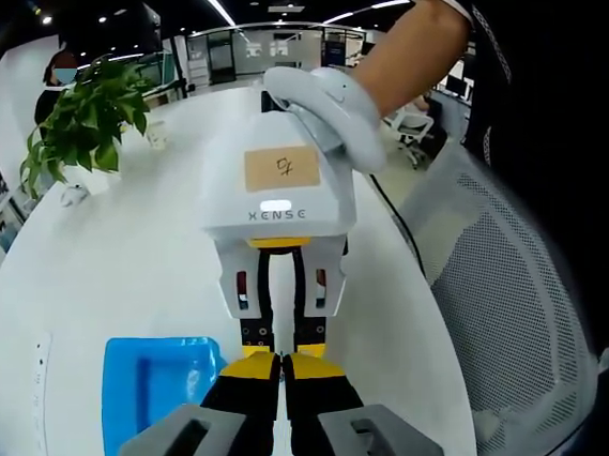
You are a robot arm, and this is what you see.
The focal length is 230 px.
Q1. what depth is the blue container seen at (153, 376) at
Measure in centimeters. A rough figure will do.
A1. ~19 cm.

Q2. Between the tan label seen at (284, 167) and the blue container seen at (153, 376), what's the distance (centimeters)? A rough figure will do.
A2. ~24 cm.

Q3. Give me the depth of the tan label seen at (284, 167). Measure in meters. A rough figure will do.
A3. ~0.07 m.

